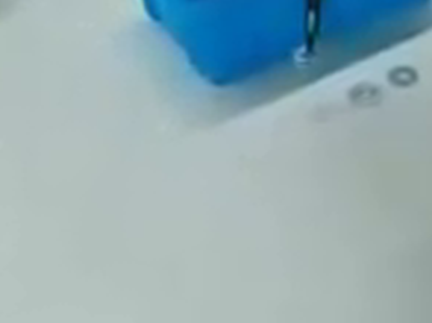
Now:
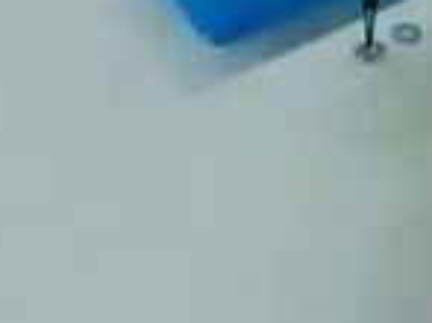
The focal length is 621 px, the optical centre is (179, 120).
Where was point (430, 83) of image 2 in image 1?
[427, 124]
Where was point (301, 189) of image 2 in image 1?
[297, 229]
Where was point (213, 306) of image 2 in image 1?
out of view
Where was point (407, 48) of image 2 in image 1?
[403, 90]
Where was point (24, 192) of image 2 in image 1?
[26, 228]
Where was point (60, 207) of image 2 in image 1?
[60, 243]
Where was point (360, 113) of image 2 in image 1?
[355, 154]
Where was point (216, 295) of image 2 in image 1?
out of view
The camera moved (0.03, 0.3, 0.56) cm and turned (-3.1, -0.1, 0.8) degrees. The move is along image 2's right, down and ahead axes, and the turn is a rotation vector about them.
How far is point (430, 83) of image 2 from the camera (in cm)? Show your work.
Match in image 1: (427, 124)
Lens distortion: too large to triangulate
Estimated depth ≈ 26.5 cm
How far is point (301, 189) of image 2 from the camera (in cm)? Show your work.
Match in image 1: (297, 229)
Lens distortion: small
Corrected for the turn = (297, 229) rotated by (3.1, 0.1, -0.8) degrees = (298, 193)
Shift in y = 193 - 189 = 4 px, too small to triangulate
Estimated depth ≈ 24.0 cm
